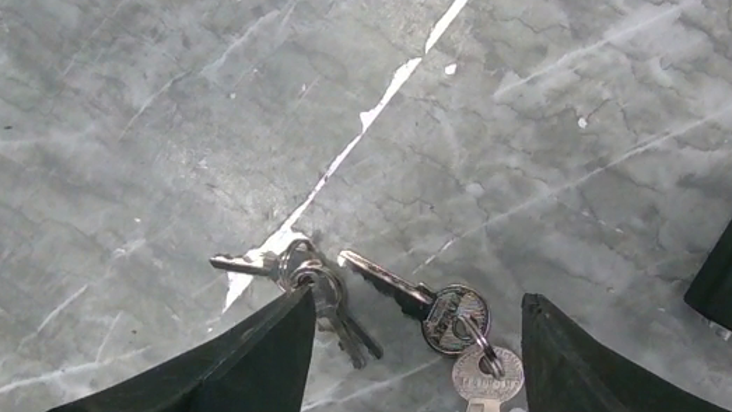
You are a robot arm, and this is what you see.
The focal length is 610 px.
Question: Estimate the camera's range to the key at pixel x=484, y=391.
[A] 6.6 cm
[B] 10.5 cm
[C] 16.8 cm
[D] 26.8 cm
Answer: C

Question: Is the key at pixel x=484, y=391 positioned to the left or right of the gripper in this frame?
[A] left
[B] right
Answer: B

